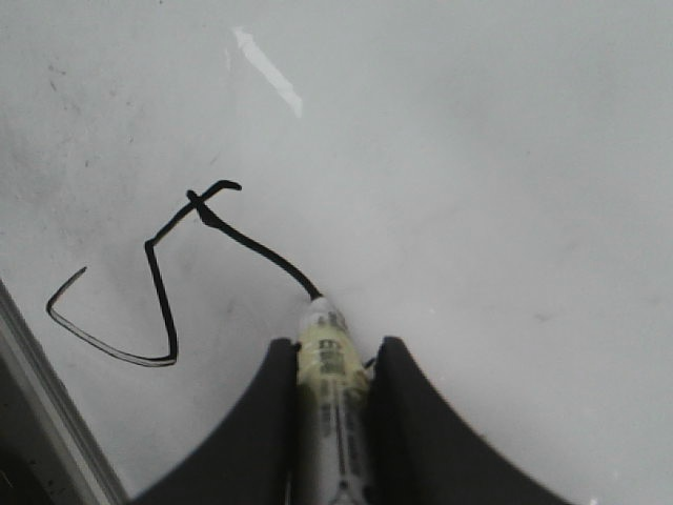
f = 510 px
Question: What's the 3D distance the marker at (327, 364) to point (52, 402)?
a: 672 mm
b: 189 mm
c: 1266 mm
d: 356 mm
Answer: b

Question: How far from point (538, 152) is point (247, 222)?
a: 54 mm
b: 27 mm
c: 109 mm
Answer: c

Question: delta depth point (247, 222) vs the marker at (327, 364)?
a: 32 mm
b: 57 mm
c: 102 mm
Answer: c

Question: How far off is point (309, 288) from whoever took this picture?
a: 314 mm
b: 192 mm
Answer: b

Question: At what distance from the camera does point (523, 452) appear?
a: 92 mm
b: 51 mm
c: 28 mm
d: 167 mm
Answer: d

Question: Could you estimate how far point (364, 282) is from the camera?
a: 130 mm
b: 266 mm
c: 186 mm
d: 380 mm
Answer: c

Question: Say how far point (364, 282) is from point (185, 361).
a: 85 mm
b: 150 mm
Answer: a

